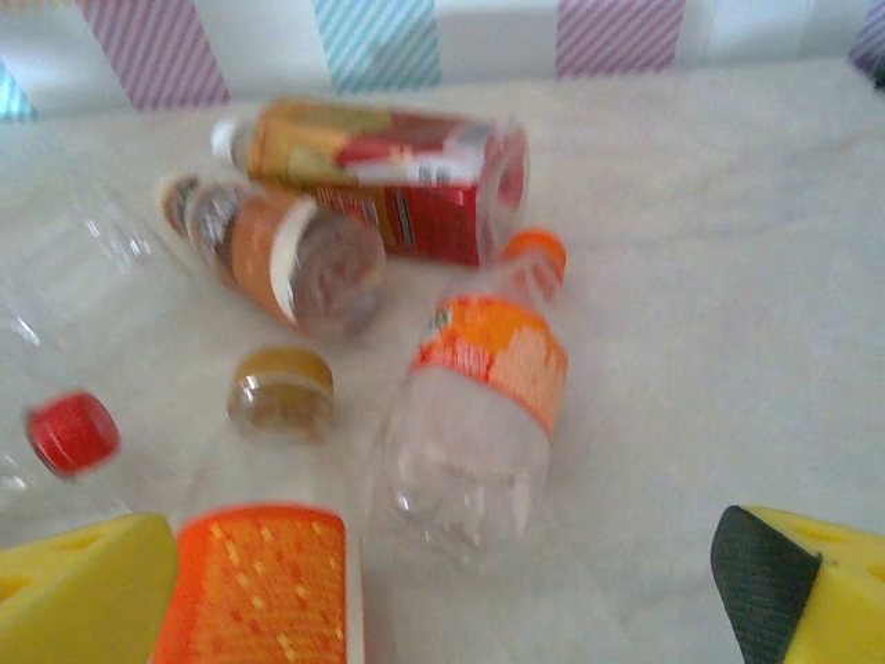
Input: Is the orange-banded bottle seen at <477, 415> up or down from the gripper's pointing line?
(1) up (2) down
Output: (2)
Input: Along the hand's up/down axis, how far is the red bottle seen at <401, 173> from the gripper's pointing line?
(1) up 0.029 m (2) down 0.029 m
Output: (1)
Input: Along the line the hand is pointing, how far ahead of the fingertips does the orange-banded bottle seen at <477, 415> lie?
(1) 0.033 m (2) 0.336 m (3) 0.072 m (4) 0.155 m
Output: (3)
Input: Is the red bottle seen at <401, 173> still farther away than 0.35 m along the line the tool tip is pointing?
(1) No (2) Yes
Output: (1)
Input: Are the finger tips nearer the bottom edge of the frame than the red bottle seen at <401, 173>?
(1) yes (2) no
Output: (1)
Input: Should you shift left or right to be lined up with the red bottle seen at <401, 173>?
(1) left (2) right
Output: (1)
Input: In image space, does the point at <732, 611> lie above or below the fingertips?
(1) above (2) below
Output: (2)
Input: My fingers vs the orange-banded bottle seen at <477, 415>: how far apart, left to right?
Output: Right 0.011 m.
